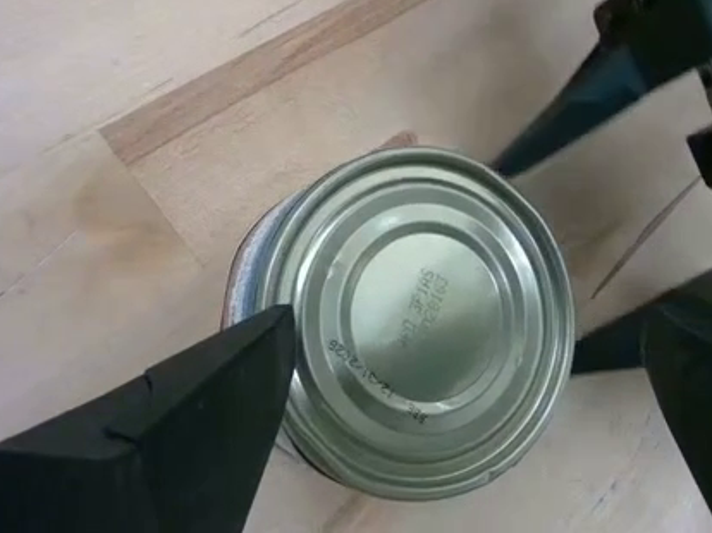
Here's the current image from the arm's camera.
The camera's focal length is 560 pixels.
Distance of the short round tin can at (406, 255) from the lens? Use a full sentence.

The short round tin can appears at a camera distance of 5.0 inches.

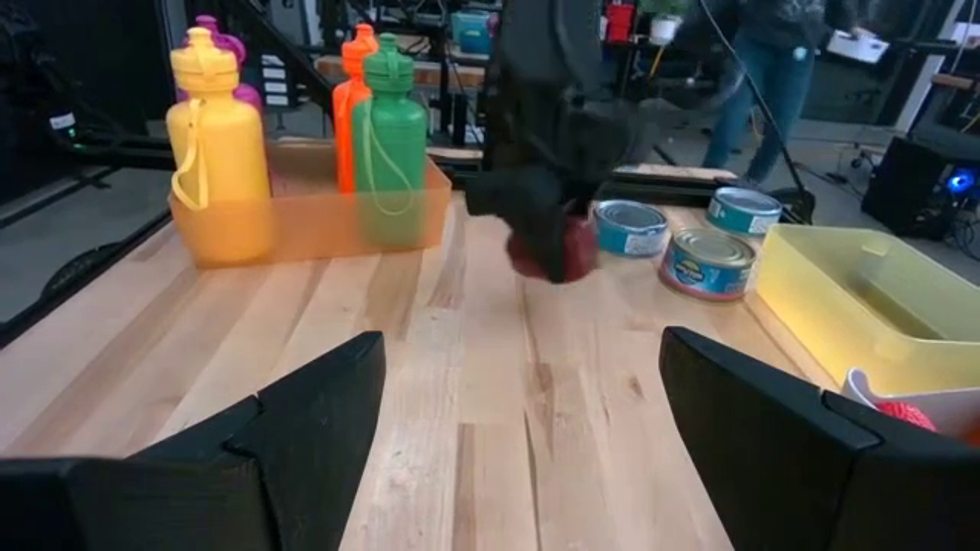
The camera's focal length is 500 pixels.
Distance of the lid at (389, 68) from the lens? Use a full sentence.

The lid at (389, 68) appears at a camera distance of 17.8 inches.

